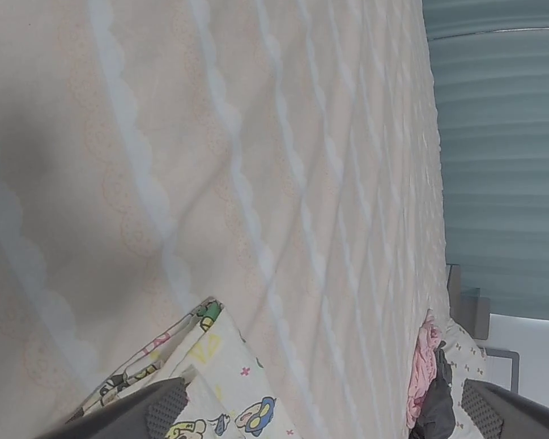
The range from the camera to pixel (143, 62) is 16.4 centimeters.
From the lens, pixel (507, 200) is about 116.9 centimeters away.
Pixel (229, 332) lies at a distance from pixel (448, 232) of about 161.5 centimeters.
